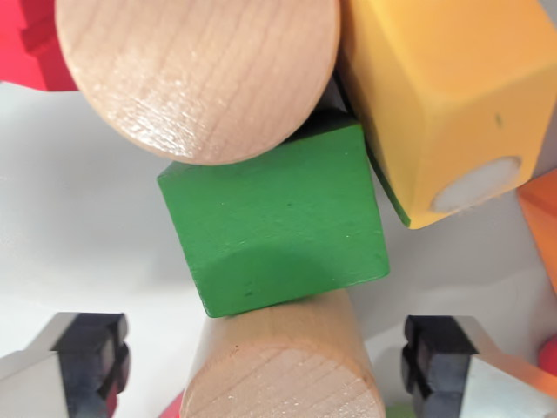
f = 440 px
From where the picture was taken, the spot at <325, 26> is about 6.6 centimeters away.
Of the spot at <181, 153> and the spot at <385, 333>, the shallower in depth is the spot at <181, 153>.
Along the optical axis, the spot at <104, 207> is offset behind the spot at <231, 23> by 5.6 centimeters.
